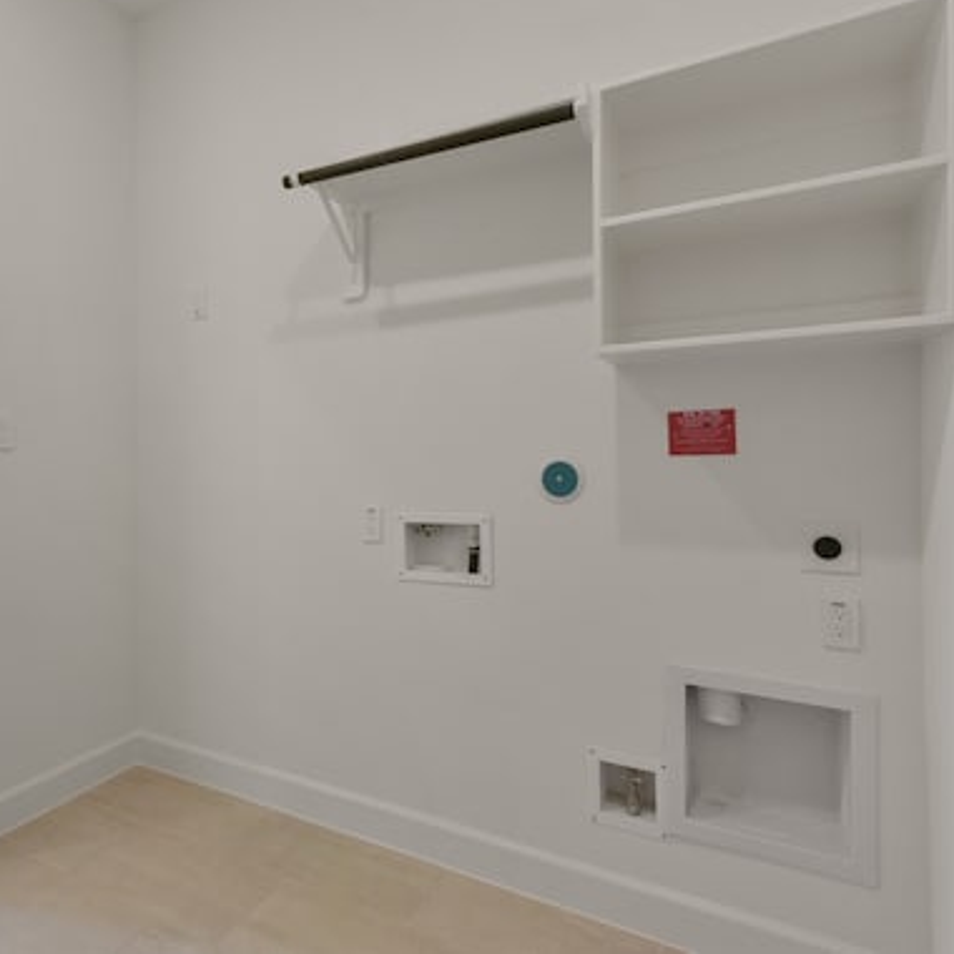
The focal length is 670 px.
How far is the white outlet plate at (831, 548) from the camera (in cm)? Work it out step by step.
Opposite edges: (804, 548), (860, 548)
True size ≈ 12.5 cm
Size in the image = 860 - 804 = 56 px
Depth = focal length · true size / size in the image = 670 · 12.5 / 56 = 149.6 cm
